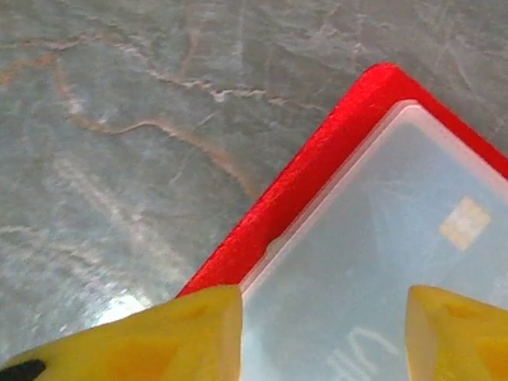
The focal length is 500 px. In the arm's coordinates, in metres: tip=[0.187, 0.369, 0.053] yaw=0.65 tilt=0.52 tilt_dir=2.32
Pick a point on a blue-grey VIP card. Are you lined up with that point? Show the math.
Blue-grey VIP card: at (415, 211)
Spot straight below the gripper: (331, 273)
Error right in the picture: about 0.021 m
Error up in the picture: about 0.016 m
Picture right, in the arm's axes = (cos(yaw), sin(yaw)) = (cos(0.65), sin(0.65)) = (0.796, 0.605)
Picture up, in the arm's axes = (-sin(yaw), cos(yaw)) = (-0.605, 0.796)
Move = error right * picture right + error up * picture up = 0.021 * (0.796, 0.605) + 0.016 * (-0.605, 0.796) = (0.007, 0.025) m
New position = tip + move = (0.187, 0.369) + (0.007, 0.025) = (0.194, 0.394) m
Length of the move = sqrt(0.007^2 + 0.025^2) = 0.026 m
Lined up (within 0.02 m)? 0.026 >= 0.02, so no
